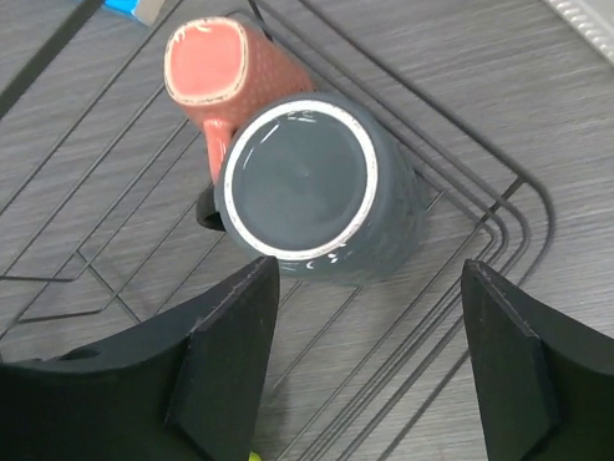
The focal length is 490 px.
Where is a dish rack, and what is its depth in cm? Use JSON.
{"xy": [85, 238], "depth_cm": 34.8}
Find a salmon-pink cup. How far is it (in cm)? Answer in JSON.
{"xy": [227, 71], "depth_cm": 22.6}
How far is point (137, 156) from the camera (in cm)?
35.5
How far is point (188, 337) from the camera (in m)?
0.086
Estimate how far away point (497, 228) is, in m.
0.302
